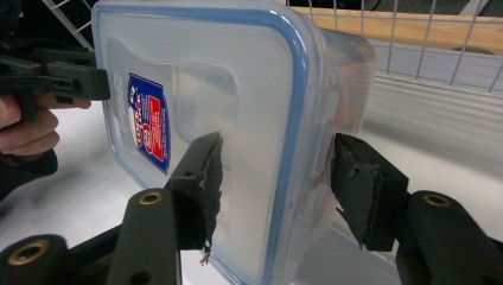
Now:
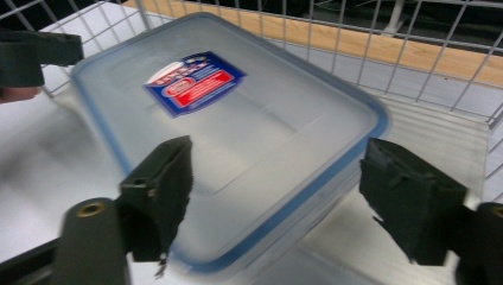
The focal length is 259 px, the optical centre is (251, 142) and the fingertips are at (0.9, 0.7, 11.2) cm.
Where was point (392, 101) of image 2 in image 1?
[458, 93]
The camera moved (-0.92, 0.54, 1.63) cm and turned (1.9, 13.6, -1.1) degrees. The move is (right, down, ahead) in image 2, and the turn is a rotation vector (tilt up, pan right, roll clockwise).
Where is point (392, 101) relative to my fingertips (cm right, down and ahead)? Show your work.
Match in image 1: (458, 93)
Lens distortion: small
With the camera's turn undone = (458, 93) rotated by (-1.9, -13.6, 1.1) degrees = (372, 111)
Parallax in x = 372 - 392 = -20 px
Pixels from centre = 372 - 251 = 121 px
Depth = (focal length * move right - pixels from centre * move ahead) / parallax = (259 * (-0.92) - 121 * 1.63) / (-20) = (-238.28 - 197.23) / (-20) = -435.51 / (-20) = 21.8 cm
Right of the camera = (x - centre x) * depth / focal length = (392 - 251) * 21.8 / 259 = 11.9 cm
Down from the camera = (y - centre y) * depth / focal length = (101 - 142) * 21.8 / 259 = -3.5 cm
Offset = (right, down, depth) - fingertips = (11.9, -3.5, 21.8) - (0.9, 0.7, 11.2) = (11.0, -4.2, 10.6) cm
Between the fingers? no
